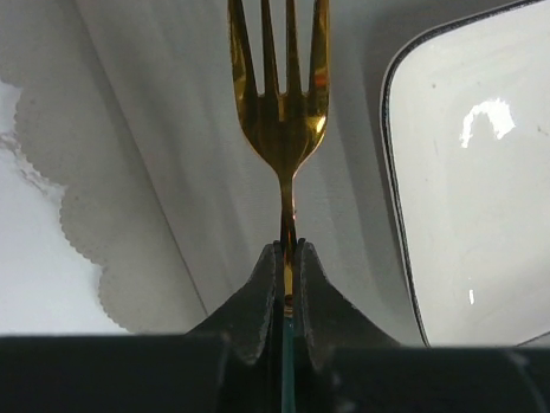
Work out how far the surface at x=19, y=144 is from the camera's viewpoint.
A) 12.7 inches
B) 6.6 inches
B) 6.6 inches
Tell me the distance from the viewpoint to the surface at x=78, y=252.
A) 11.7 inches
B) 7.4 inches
B) 7.4 inches
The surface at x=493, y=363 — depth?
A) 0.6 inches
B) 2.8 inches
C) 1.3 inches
C) 1.3 inches
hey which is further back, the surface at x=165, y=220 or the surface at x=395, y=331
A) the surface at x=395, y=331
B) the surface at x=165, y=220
A) the surface at x=395, y=331
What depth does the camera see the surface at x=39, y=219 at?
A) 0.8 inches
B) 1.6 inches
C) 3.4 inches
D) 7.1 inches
D) 7.1 inches
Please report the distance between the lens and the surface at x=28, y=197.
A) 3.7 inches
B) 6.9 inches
B) 6.9 inches
